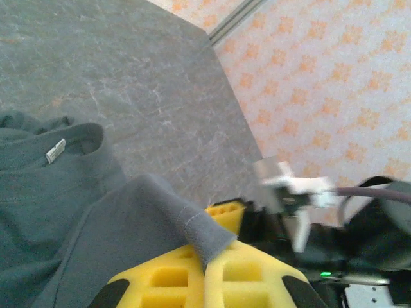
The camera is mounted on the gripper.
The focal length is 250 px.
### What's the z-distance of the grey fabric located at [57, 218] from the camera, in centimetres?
23.9 centimetres

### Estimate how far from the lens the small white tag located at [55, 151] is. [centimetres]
24.3 centimetres

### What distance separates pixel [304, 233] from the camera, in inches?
9.0 inches

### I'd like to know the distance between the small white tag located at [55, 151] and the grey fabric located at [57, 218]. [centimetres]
6.4 centimetres

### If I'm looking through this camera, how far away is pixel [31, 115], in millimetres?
319 millimetres

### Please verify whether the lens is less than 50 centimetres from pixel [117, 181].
Yes

